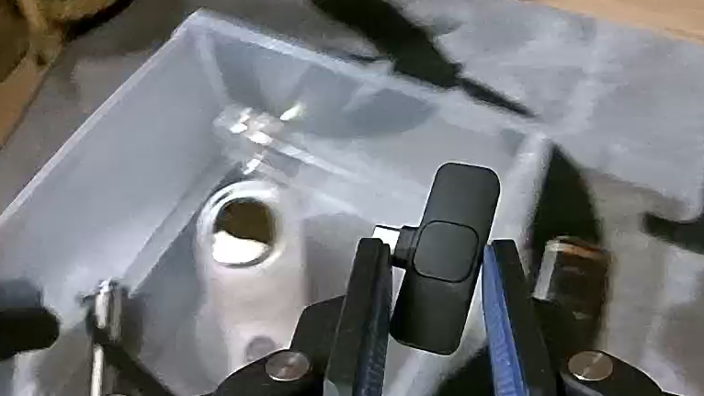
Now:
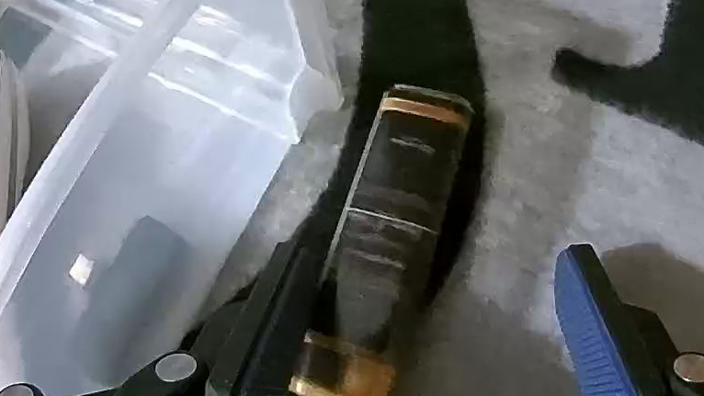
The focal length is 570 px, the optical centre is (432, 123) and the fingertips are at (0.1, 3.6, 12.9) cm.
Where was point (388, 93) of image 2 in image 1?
[554, 240]
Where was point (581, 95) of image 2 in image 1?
[657, 240]
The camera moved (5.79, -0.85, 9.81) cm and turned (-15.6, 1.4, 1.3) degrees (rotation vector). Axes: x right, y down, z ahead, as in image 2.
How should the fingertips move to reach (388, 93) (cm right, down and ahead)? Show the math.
Match in image 1: (554, 240)
Lens distortion: small
With the camera's turn undone = (554, 240) rotated by (15.6, -1.4, -1.3) degrees = (538, 80)
Parallax in x = 538 − 388 = 150 px
Pixels from centre = 538 − 432 = 106 px
Depth = (focal length × move right − pixels from centre × move ahead) ÷ parallax = (570 × 5.79 − 106 × 9.81) ÷ 150 = (3300.3 − 1039.86) ÷ 150 = 2260.44 ÷ 150 = 15.1 cm
Right of the camera = (x − centre x) × depth ÷ focal length = (388 − 432) × 15.1 ÷ 570 = -1.2 cm
Down from the camera = (y − centre y) × depth ÷ focal length = (93 − 123) × 15.1 ÷ 570 = -0.8 cm
Offset = (right, down, depth) − fingertips = (-1.2, -0.8, 15.1) − (0.1, 3.6, 12.9) = (-1.3, -4.4, 2.2) cm
Between the fingers? no
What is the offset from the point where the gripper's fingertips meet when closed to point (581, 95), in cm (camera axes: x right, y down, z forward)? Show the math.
Match in image 1: (657, 240)
Lens distortion: too large to triangulate
Estimated depth ≈ 15.6 cm
Right of the camera = (x − centre x) × depth ÷ focal length = (581 − 432) × 15.6 ÷ 570 = 4.1 cm
Down from the camera = (y − centre y) × depth ÷ focal length = (95 − 123) × 15.6 ÷ 570 = -0.8 cm
Offset = (right, down, depth) − fingertips = (4.1, -0.8, 15.6) − (0.1, 3.6, 12.9) = (4.0, -4.4, 2.7) cm
Between the fingers? no
